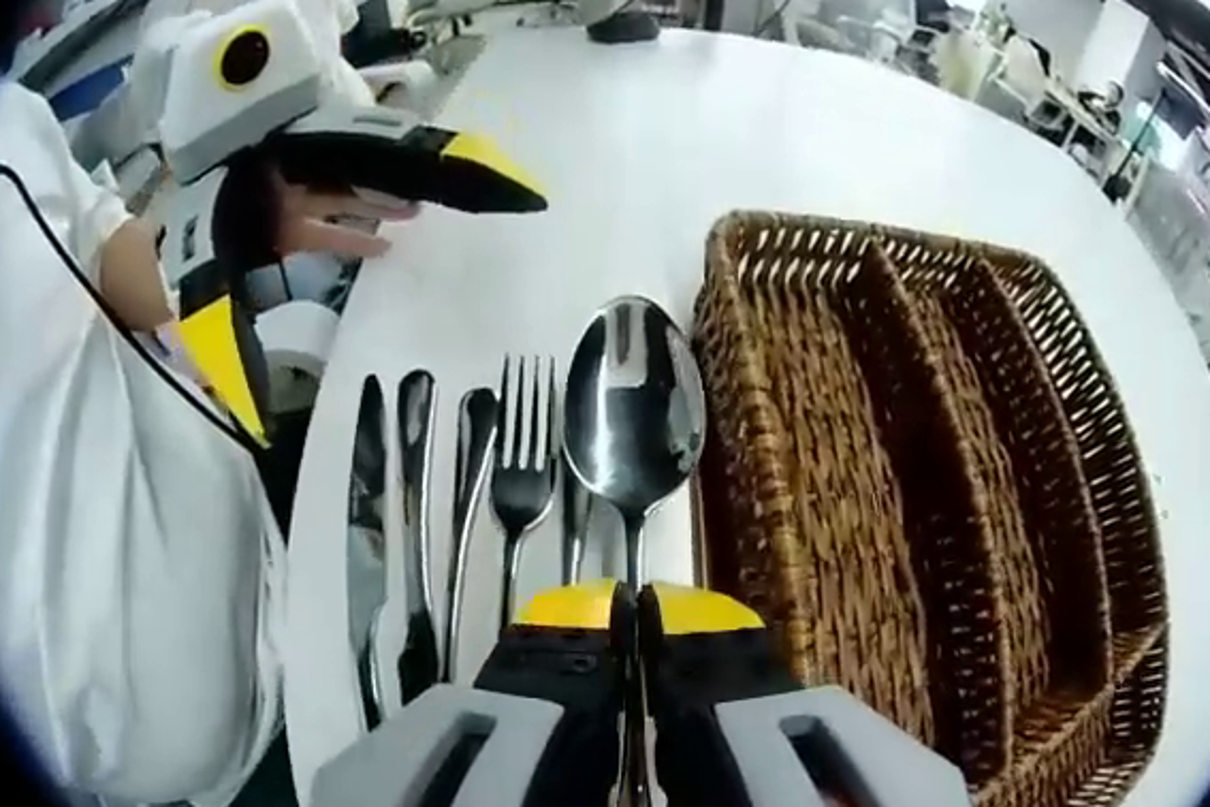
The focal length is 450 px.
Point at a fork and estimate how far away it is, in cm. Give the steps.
Position in the image: (523, 466)
Opposite edges: (492, 490), (552, 496)
Span in pixels = sqrt((552 - 492)^2 + (496 - 490)^2) = 60 px
Physical span: about 2.3 cm
Depth = focal length * physical span / span in pixels = 450 * 2.3 / 60 = 17.2 cm
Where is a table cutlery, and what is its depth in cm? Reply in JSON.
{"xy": [419, 669], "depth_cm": 12.5}
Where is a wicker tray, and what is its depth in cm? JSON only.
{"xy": [922, 498], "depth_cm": 14.8}
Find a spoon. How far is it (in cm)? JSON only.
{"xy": [632, 393], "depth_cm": 13.8}
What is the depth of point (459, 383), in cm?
18.2
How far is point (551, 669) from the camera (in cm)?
7.0
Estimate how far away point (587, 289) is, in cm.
20.9
